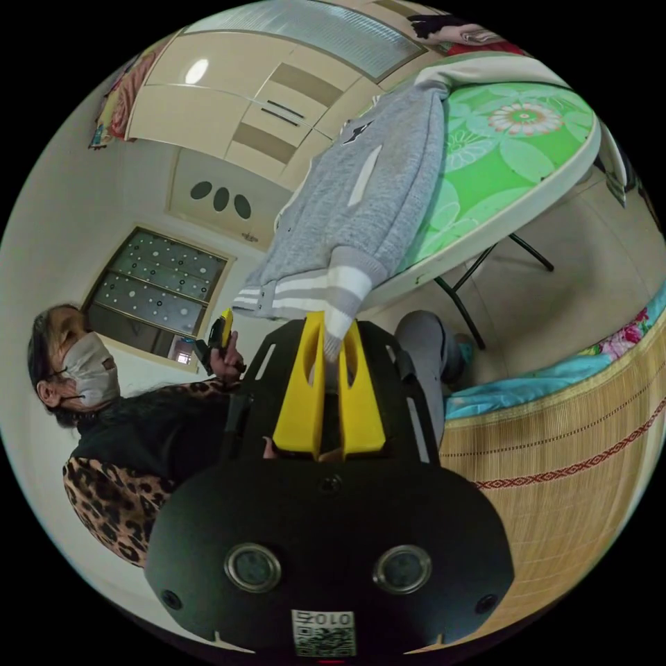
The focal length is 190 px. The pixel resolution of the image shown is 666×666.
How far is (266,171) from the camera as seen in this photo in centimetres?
95.1

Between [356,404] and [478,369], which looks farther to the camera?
[478,369]

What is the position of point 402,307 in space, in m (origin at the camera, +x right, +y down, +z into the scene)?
(0.467, -0.213, 1.251)

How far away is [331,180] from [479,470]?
587 millimetres

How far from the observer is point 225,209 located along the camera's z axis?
1.745 meters

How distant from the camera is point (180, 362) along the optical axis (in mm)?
1502

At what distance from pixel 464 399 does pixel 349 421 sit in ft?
1.332

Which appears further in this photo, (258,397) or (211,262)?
(211,262)

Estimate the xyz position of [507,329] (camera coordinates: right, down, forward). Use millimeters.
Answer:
(784, -45, 663)

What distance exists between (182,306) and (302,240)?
214.1 cm

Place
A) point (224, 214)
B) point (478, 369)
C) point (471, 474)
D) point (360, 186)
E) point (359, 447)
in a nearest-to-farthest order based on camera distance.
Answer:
point (359, 447), point (360, 186), point (471, 474), point (478, 369), point (224, 214)

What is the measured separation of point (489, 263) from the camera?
0.801 metres

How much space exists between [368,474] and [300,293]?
207 mm

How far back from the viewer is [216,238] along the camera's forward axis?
2033mm

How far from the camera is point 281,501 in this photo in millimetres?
40

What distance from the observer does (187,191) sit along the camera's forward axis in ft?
4.633

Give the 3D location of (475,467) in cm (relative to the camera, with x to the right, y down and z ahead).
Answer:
(27.5, 24.9, 26.4)

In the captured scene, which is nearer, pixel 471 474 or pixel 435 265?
pixel 435 265

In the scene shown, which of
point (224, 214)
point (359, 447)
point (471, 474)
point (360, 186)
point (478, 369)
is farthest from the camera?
point (224, 214)

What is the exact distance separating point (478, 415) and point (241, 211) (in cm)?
256.9

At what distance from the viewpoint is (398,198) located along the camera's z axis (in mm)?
104

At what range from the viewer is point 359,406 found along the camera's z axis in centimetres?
7.0

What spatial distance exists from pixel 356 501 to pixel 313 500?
12mm
